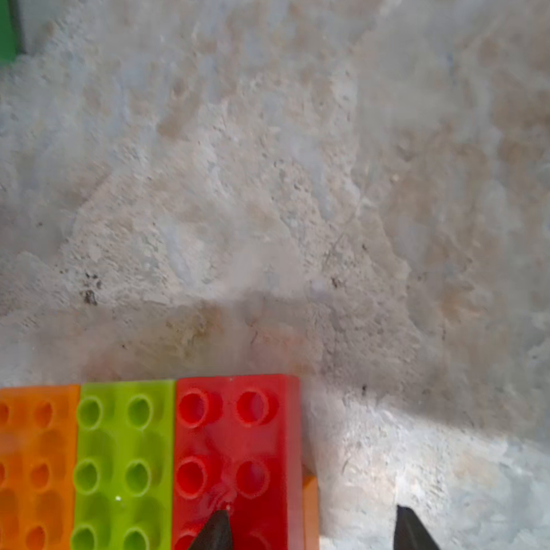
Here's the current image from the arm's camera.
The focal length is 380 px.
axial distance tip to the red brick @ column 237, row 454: 0.01 meters
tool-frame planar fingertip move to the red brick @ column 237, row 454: 0.02 meters left and 0.01 meters up
